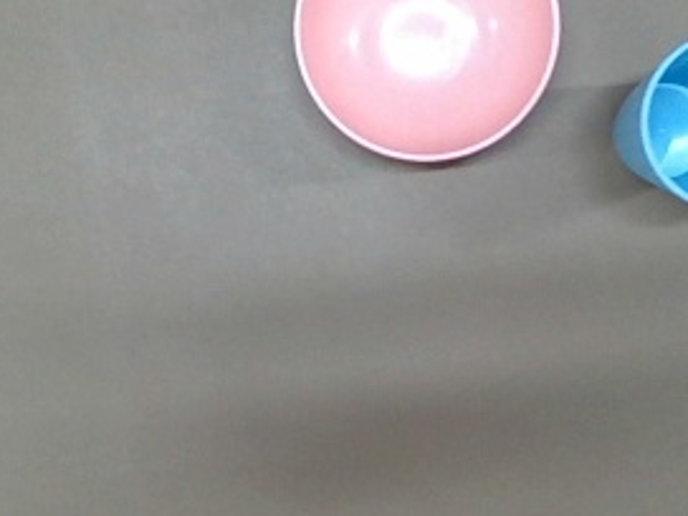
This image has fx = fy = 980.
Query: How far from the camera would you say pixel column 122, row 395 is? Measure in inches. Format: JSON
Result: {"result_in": 22.6}
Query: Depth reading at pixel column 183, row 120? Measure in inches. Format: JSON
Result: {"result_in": 22.2}
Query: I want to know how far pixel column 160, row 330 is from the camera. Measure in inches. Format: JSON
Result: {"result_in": 22.5}
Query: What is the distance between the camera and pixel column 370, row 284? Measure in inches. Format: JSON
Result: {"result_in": 22.4}
